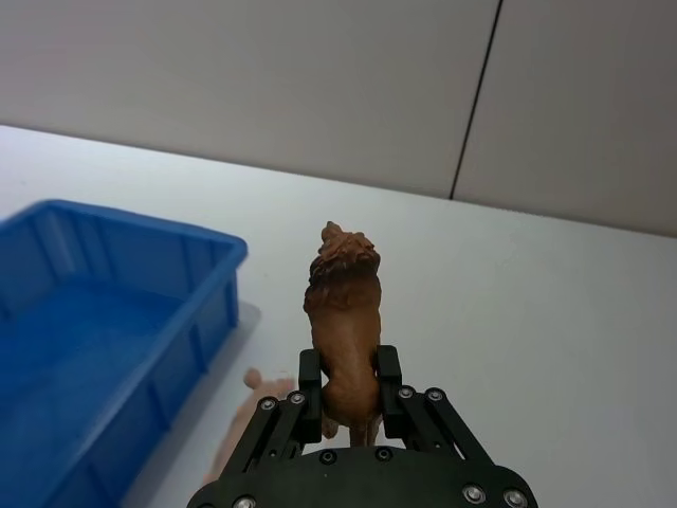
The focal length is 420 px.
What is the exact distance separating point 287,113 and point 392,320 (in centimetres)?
31.2

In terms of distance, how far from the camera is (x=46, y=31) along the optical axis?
0.53 metres

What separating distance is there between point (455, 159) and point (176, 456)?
432mm

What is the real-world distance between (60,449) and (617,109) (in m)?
0.57

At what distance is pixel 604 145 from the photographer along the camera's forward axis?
0.46 m

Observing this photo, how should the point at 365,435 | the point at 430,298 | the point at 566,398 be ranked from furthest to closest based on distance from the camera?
the point at 430,298 > the point at 566,398 > the point at 365,435

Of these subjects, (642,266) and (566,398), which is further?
(642,266)

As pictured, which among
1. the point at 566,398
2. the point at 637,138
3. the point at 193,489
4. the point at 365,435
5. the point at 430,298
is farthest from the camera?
the point at 637,138

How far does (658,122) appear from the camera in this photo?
1.436ft

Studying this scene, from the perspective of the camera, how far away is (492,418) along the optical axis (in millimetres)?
282

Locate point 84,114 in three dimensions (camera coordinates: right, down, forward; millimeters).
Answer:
(-362, -200, 590)

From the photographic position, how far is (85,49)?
1.749 feet

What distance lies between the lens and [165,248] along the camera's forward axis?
32.0 centimetres

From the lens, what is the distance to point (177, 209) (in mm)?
471

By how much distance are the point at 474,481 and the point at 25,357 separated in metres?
0.31

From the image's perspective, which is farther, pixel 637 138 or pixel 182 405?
pixel 637 138

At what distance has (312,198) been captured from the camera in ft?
1.67

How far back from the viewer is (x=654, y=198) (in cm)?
48.3

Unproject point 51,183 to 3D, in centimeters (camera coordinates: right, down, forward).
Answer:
(-34.2, -8.5, 49.4)

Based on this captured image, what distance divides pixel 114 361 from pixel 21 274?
10.3 centimetres

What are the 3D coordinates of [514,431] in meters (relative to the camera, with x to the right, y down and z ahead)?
(0.118, 0.118, 0.275)

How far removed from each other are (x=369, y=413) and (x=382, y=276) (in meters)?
0.25

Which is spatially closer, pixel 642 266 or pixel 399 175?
pixel 642 266
